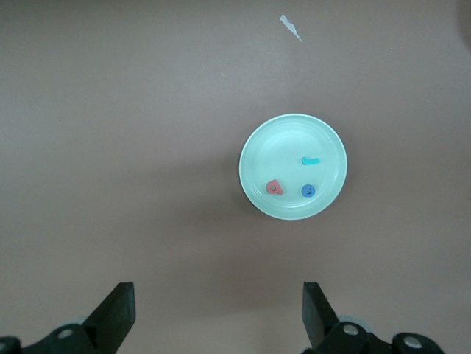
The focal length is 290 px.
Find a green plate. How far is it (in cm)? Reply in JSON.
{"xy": [275, 172], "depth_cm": 54.5}
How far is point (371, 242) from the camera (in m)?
0.584
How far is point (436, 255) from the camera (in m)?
0.592
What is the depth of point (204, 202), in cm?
56.0
